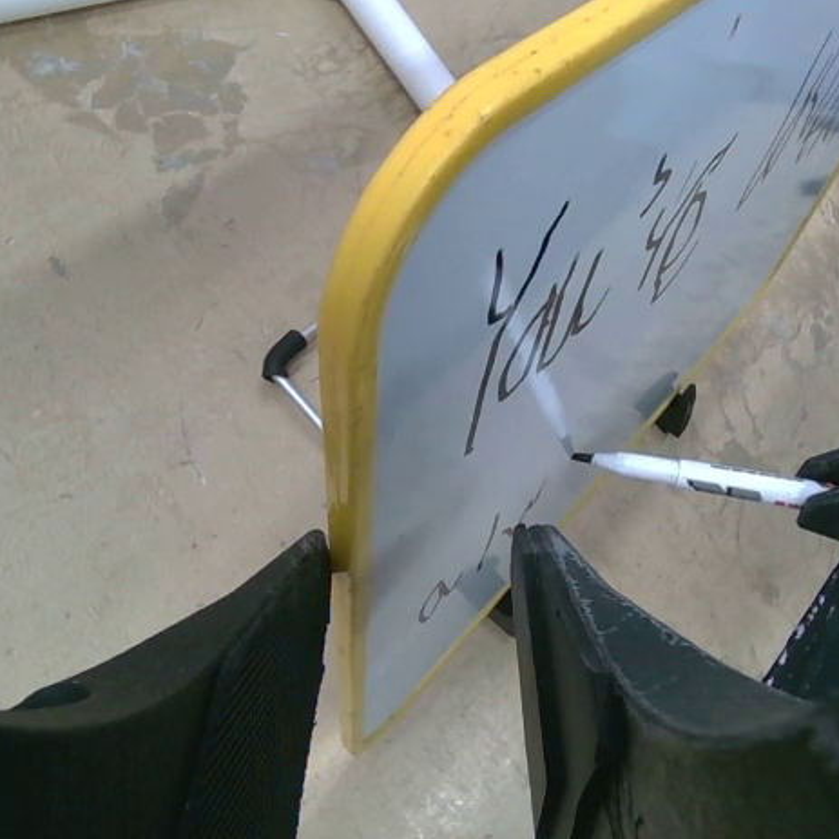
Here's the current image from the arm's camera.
If this photo were placed immediately to the left of another photo, would the marker at pixel (738, 484) be closer to the join than to this photo's outer edge? yes
Which vertical edge of the picture, right or left, is furthest from the whiteboard at pixel (589, 200)? left
